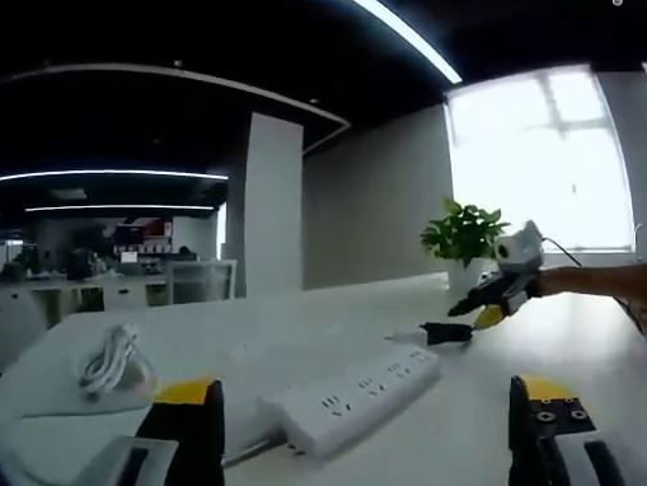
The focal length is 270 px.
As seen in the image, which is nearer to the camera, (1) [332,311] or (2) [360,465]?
(2) [360,465]

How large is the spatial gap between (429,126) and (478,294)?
250.8 cm

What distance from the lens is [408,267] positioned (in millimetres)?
2543

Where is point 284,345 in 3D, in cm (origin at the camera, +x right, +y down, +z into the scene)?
(-7.1, 17.3, 43.3)

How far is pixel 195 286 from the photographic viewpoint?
140.6 centimetres

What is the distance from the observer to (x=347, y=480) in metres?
0.128

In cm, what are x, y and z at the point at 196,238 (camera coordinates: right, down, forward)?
(-243.1, -11.1, 471.5)

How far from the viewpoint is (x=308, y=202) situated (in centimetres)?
372.2

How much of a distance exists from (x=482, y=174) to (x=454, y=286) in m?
1.674

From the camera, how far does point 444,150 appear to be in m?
2.268

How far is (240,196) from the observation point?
106.05 inches

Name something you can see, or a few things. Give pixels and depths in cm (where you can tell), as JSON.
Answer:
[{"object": "white power strip", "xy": [355, 398], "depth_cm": 20.4}, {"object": "potted plant", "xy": [464, 237], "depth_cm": 86.6}, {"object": "coiled white cable", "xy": [115, 356]}, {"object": "charger", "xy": [444, 335], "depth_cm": 35.9}]

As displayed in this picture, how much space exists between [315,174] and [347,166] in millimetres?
602

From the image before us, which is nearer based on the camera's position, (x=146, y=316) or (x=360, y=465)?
(x=360, y=465)

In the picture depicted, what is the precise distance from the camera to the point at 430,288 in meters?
1.018

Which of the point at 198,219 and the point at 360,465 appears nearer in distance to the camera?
the point at 360,465

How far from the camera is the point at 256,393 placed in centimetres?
26.2

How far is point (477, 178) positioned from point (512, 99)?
89.2 cm
